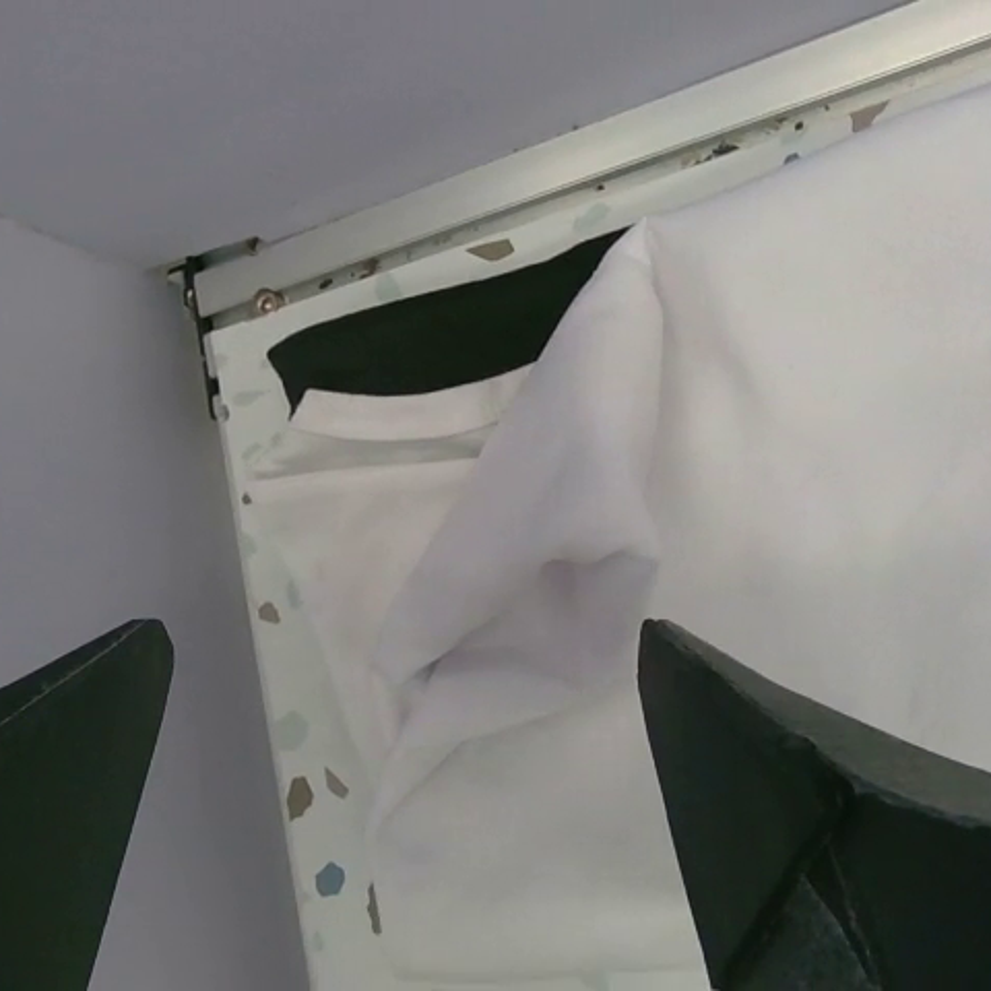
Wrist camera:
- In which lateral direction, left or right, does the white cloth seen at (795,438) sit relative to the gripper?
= right
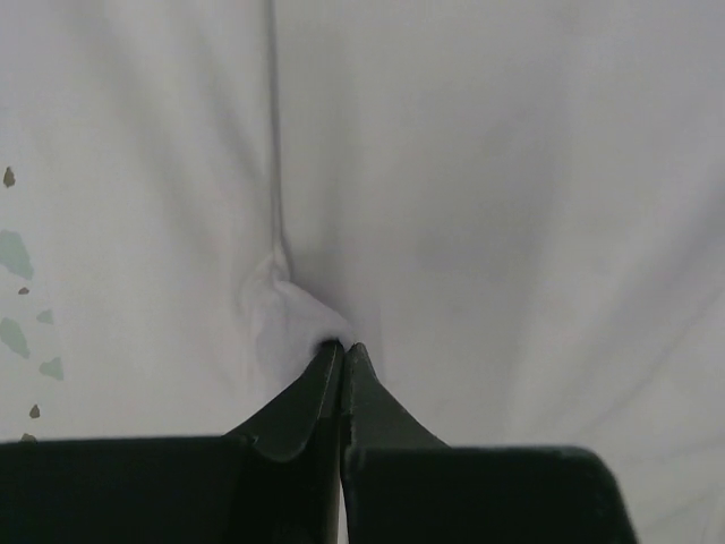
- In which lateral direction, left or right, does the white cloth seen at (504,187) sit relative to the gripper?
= right
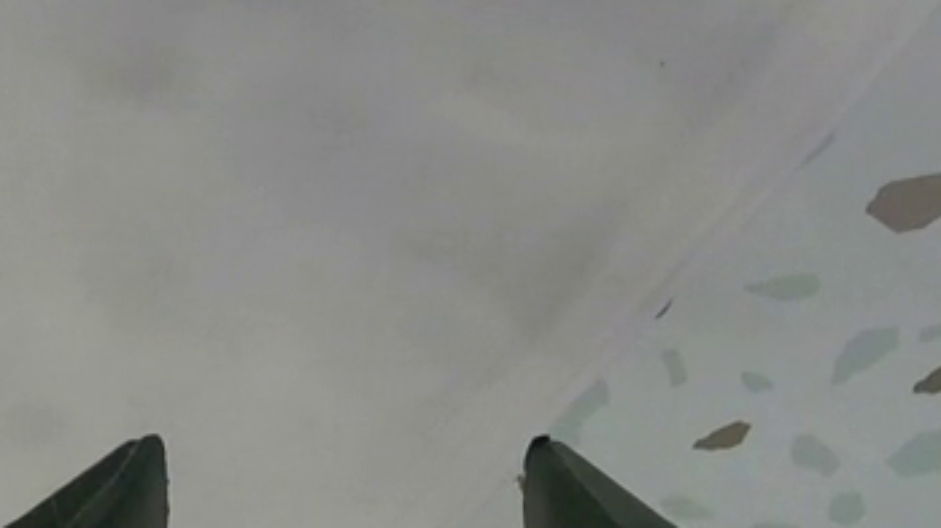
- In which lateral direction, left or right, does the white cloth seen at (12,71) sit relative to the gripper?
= left
